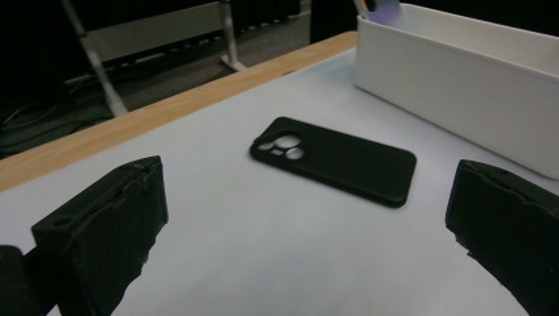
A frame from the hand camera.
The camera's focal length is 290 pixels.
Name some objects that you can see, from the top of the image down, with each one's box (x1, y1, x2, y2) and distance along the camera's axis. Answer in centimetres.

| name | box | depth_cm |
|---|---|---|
| white metal stand | [61, 0, 247, 116] | 146.1 |
| white plastic bin | [355, 1, 559, 179] | 26.9 |
| black phone case | [250, 117, 417, 208] | 28.2 |

